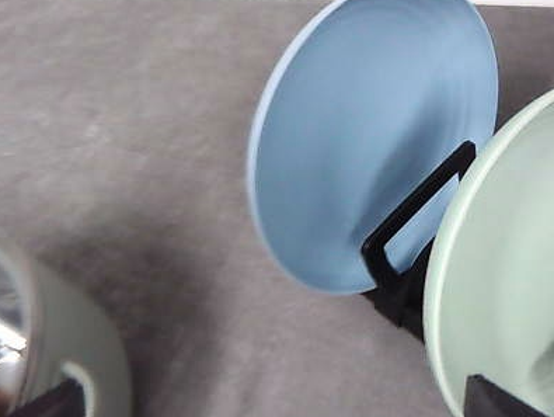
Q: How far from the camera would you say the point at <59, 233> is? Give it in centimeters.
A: The depth is 58.4 centimeters.
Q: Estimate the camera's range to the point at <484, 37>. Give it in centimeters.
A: That's 41.5 centimeters.
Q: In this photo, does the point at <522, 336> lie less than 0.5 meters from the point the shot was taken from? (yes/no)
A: Yes.
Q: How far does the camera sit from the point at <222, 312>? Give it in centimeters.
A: Estimated at 49.1 centimeters.
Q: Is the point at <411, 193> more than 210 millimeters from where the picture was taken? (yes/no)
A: Yes.
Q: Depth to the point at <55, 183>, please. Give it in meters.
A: I'd say 0.624 meters.
